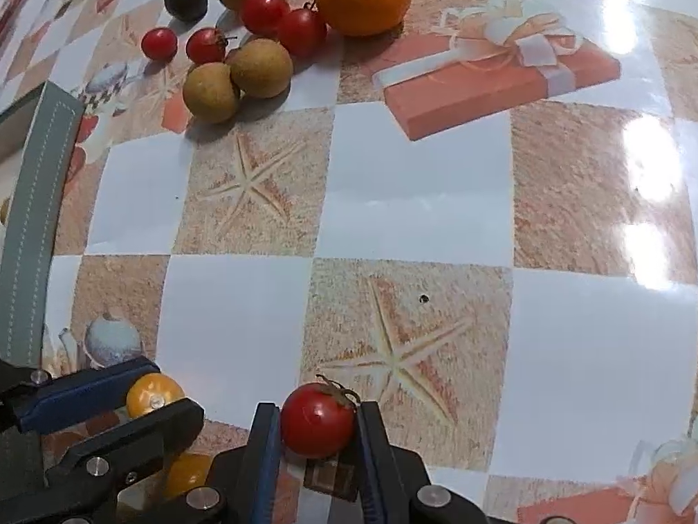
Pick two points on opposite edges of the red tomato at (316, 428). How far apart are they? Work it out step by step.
True size ≈ 2.4 cm
Opposite edges: (312, 459), (323, 378)
Apparent size = √((323 − 312)² + (459 − 378)²) = 82 px
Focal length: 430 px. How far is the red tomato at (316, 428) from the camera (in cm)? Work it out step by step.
Distance from the camera = focal length × true size / apparent size = 430 × 2.4 / 82 = 12.6 cm
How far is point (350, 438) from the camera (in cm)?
12.1
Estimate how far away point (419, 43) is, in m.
0.143
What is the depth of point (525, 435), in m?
0.112
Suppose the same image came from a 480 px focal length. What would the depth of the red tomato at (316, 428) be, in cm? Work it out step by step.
Distance from the camera = focal length × true size / apparent size = 480 × 2.4 / 82 = 14.0 cm
